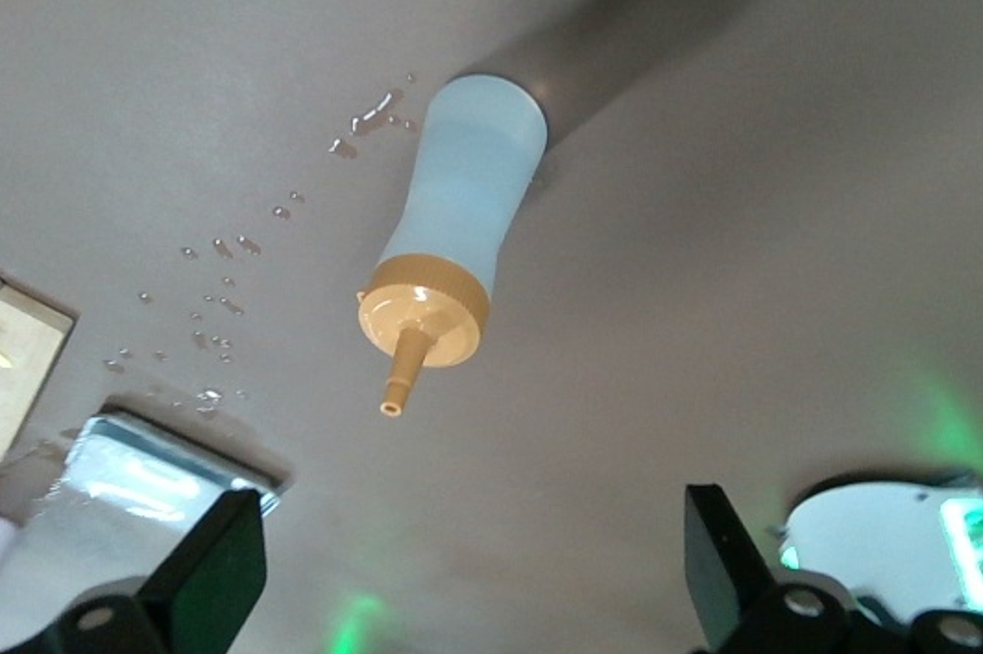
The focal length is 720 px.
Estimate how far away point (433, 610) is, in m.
0.943
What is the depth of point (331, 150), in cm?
45.1
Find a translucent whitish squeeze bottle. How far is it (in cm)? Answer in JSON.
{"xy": [485, 139], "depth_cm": 36.2}
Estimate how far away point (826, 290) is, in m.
0.466
